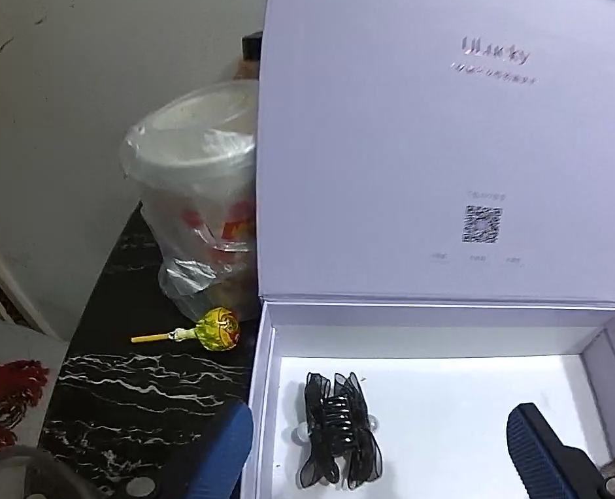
What's the range from the camera to the point at 341,138?
Answer: 7.3 inches
The dark marbled table at 130,392: how much farther than the point at 265,410?
Answer: 2.0 inches
Roughly how far is the point at 321,154 from the dark marbled table at 130,392 in the actual scene?
Answer: 7.6 inches
